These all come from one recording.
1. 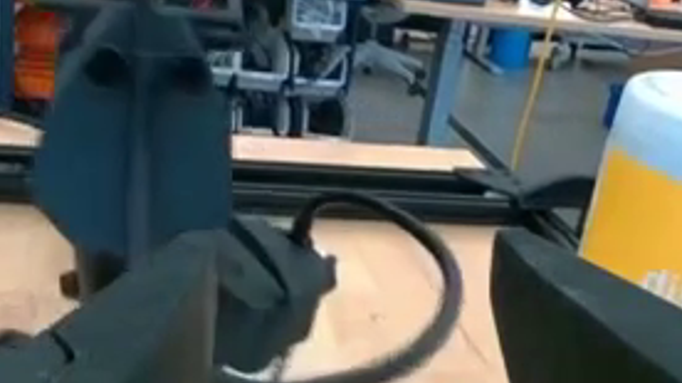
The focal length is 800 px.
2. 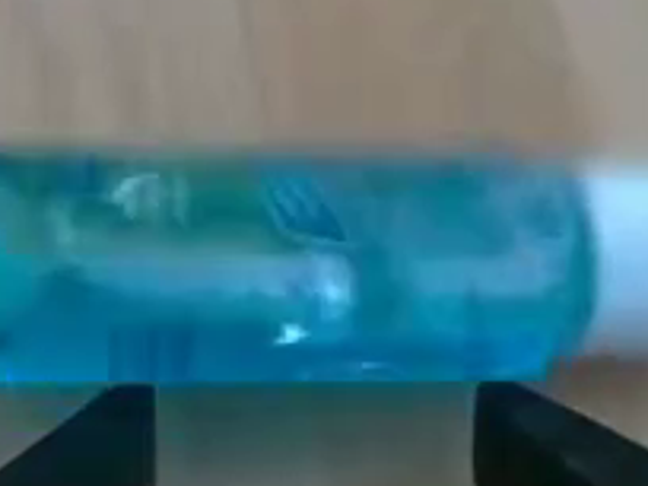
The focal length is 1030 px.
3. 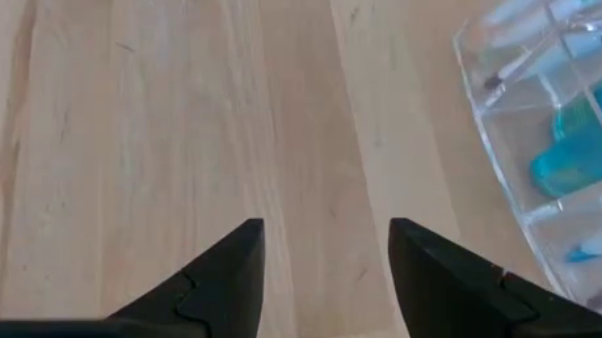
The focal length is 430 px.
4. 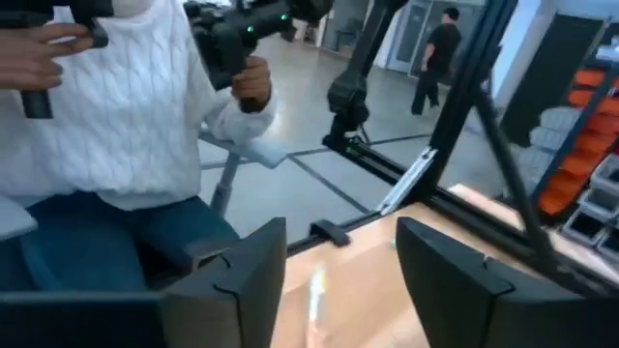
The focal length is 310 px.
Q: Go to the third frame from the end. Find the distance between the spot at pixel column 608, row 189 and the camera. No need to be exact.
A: ~0.12 m
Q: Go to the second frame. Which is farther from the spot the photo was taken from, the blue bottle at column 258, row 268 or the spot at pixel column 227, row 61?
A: the spot at pixel column 227, row 61
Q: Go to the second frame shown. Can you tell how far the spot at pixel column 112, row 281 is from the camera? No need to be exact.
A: ~0.10 m
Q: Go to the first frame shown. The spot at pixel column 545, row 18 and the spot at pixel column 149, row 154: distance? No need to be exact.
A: ~2.07 m
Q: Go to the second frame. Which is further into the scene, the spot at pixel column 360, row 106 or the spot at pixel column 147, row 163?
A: the spot at pixel column 360, row 106
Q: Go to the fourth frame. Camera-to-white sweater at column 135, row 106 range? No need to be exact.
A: ~0.50 m
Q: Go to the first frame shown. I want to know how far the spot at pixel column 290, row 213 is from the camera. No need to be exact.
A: ~0.66 m
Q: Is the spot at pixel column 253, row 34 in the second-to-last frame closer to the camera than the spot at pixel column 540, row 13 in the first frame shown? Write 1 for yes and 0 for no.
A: 1
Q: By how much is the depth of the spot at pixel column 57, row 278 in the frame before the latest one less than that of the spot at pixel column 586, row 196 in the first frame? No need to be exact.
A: 0.50 m
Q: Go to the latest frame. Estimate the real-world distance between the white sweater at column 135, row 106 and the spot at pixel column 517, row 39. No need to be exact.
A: ~4.82 m
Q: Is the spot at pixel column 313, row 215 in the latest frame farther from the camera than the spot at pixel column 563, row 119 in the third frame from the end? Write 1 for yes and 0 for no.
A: 1
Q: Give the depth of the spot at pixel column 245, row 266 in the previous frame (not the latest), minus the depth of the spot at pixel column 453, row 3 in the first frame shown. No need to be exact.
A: -2.11 m
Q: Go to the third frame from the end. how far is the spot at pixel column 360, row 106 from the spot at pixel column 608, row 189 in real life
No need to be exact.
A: ~0.04 m
